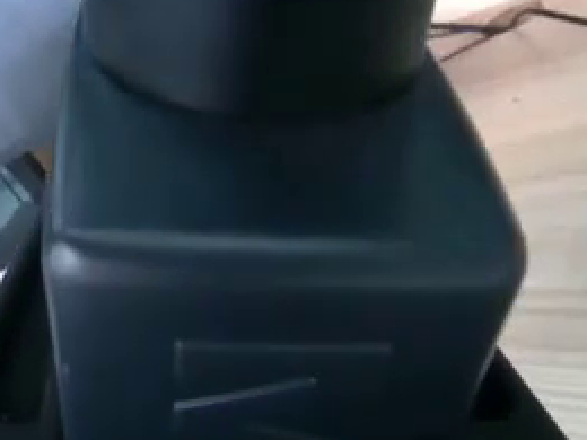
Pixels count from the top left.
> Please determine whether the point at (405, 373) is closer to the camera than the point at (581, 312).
yes
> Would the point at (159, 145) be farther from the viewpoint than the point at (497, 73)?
no
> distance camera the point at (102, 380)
59 mm
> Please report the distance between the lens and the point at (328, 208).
59 mm
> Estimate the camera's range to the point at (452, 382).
64 mm
